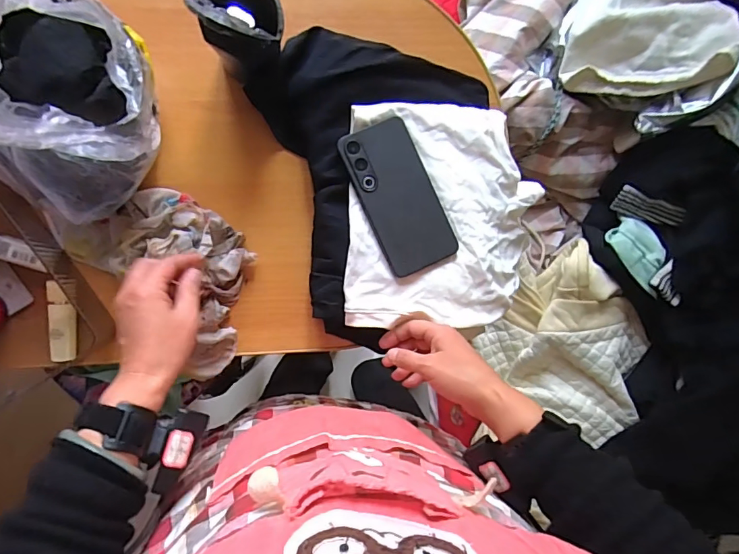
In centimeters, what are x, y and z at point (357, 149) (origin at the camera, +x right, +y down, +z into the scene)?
(-1.3, -13.5, 48.5)

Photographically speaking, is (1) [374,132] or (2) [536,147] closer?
(1) [374,132]

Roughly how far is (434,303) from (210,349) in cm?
26.7

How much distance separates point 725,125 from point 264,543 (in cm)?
83.6

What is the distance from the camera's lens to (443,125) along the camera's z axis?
0.50 m

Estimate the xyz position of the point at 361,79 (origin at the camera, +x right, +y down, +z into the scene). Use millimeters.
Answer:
(-9, -211, 488)

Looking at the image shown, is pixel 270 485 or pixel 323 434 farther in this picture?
pixel 323 434

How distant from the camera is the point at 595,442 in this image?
0.85 metres

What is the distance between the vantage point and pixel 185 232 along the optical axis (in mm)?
484

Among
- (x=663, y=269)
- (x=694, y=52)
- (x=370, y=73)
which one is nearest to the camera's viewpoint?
(x=370, y=73)

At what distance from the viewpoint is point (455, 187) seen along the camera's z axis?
0.51 metres

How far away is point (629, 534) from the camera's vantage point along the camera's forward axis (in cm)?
33.1

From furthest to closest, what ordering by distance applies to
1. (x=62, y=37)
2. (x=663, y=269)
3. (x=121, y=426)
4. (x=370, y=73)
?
(x=663, y=269) > (x=370, y=73) > (x=62, y=37) > (x=121, y=426)

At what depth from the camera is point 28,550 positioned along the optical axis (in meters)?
0.30

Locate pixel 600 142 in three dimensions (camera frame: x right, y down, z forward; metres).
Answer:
(0.394, -0.230, 0.788)

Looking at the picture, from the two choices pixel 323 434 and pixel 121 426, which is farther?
pixel 323 434

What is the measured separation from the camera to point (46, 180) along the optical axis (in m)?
0.40

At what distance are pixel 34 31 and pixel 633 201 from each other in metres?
0.80

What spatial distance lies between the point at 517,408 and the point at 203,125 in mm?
448

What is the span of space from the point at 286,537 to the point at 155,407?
0.659 feet

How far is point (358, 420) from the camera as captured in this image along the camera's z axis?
452mm

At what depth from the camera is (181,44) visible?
0.51 metres

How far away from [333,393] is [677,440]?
0.83m
